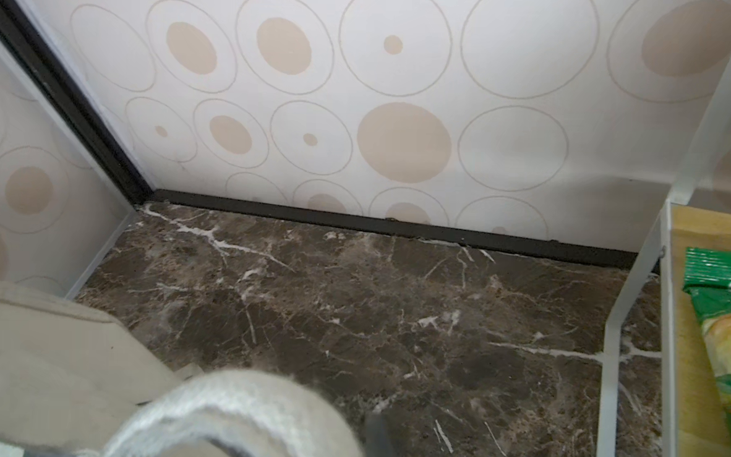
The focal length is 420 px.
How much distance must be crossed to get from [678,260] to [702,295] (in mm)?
35

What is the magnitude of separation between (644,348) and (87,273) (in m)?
0.701

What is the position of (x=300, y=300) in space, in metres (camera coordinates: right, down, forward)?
(-0.074, 0.075, 0.471)

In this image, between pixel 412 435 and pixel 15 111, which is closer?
pixel 412 435

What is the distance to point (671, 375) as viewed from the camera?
224 millimetres

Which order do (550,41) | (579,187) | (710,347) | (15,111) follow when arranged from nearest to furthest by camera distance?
(710,347) < (550,41) < (579,187) < (15,111)

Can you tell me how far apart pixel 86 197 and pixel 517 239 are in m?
0.596

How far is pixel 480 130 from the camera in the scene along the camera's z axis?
1.370ft

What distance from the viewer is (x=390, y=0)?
341 millimetres

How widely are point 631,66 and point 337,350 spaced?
351 mm

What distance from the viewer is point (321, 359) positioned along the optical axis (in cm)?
42.6

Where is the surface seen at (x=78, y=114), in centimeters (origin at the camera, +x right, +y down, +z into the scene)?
(-38.2, -14.2, 52.3)

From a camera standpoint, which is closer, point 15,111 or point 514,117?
point 514,117

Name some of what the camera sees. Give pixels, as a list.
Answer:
- thick white handle (242, 400)

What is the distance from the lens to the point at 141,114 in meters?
0.531

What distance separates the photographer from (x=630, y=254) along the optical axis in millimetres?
463

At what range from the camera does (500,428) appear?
0.369 meters

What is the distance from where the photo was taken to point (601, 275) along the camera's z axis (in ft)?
1.433
